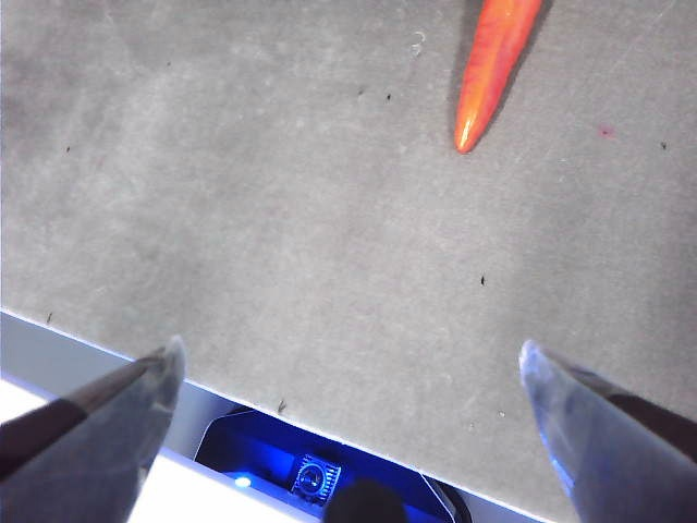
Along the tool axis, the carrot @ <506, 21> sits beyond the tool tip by 26.7 cm.
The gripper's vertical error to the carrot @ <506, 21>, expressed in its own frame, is 10.3 cm up.
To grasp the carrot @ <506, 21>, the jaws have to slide right.
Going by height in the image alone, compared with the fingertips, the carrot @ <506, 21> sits higher.
